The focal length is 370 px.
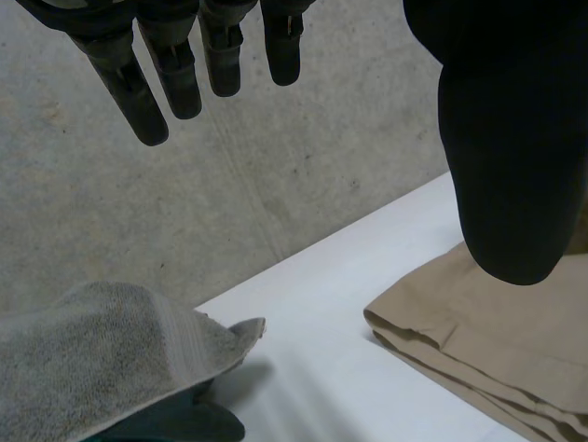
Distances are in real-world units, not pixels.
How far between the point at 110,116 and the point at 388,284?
1.740 ft

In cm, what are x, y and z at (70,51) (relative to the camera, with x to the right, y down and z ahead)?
(-36.6, -27.7, 59.7)

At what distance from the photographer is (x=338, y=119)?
2.516 ft

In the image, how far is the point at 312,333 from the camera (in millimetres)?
413

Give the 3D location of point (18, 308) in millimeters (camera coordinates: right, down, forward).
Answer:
(-454, 144, 597)

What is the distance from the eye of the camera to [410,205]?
0.734 metres

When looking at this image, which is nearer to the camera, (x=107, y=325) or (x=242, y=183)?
(x=107, y=325)

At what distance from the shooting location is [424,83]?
832mm

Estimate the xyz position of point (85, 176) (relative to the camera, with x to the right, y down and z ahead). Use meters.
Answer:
(-0.353, -0.075, 0.617)

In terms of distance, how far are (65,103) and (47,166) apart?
0.109 meters

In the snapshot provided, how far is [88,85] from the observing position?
61.0 centimetres

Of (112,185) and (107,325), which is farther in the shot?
(112,185)

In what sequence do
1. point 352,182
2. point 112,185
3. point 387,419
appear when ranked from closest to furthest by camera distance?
point 387,419 < point 112,185 < point 352,182

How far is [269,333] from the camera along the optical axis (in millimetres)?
455

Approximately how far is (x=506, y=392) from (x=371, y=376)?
4.07 inches

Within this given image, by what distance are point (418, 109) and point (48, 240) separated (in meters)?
0.783

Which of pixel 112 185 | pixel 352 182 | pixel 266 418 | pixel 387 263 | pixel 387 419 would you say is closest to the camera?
pixel 387 419

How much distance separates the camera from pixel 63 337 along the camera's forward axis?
12.05 inches

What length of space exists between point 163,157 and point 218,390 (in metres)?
0.432

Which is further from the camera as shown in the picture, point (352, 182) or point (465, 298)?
point (352, 182)

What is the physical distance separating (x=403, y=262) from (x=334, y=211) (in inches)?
11.95

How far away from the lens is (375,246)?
1.949 ft

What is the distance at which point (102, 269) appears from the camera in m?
0.636
